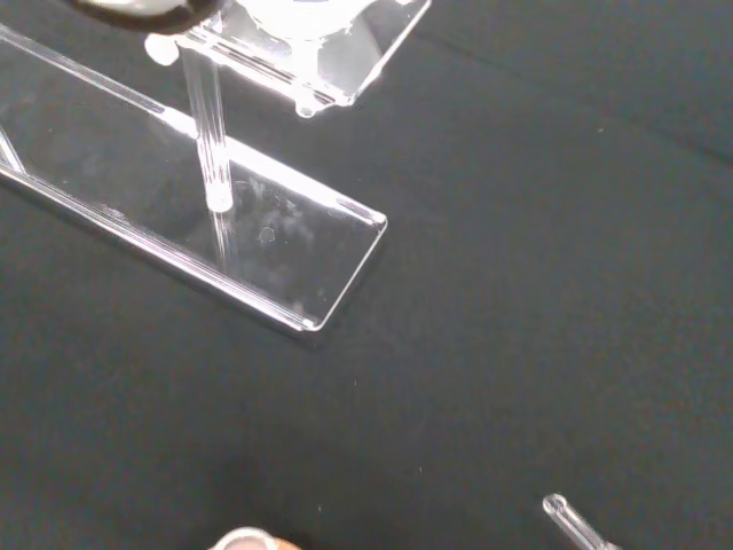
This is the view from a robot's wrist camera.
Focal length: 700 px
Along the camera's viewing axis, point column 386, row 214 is 464 millimetres out.
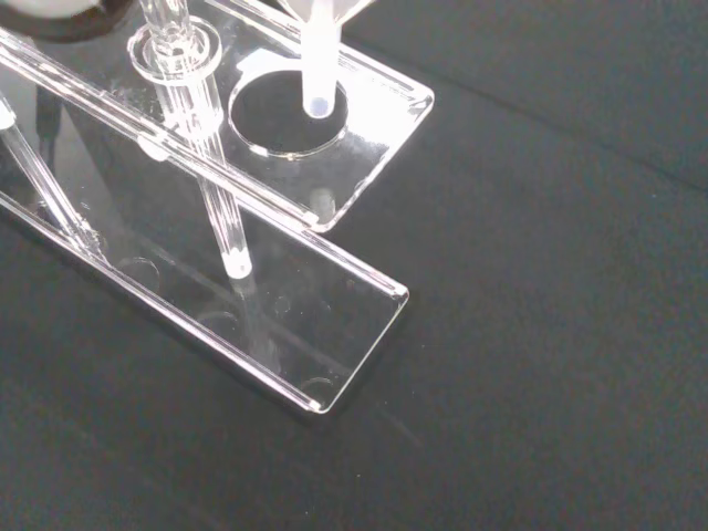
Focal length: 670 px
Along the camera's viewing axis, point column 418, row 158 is 477 millimetres out.
